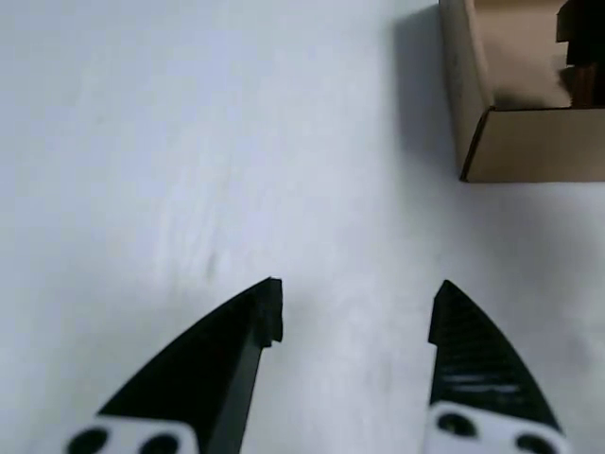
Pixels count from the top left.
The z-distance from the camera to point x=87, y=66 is 328 mm.
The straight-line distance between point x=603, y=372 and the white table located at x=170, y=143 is 254 mm.
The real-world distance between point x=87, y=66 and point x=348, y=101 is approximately 206 mm.
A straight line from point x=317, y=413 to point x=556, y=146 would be 163 mm long.
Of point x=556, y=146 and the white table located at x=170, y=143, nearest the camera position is point x=556, y=146.
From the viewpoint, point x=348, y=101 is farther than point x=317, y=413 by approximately 97 mm.
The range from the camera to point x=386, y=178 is 237 mm.
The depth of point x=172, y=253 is 228 mm.
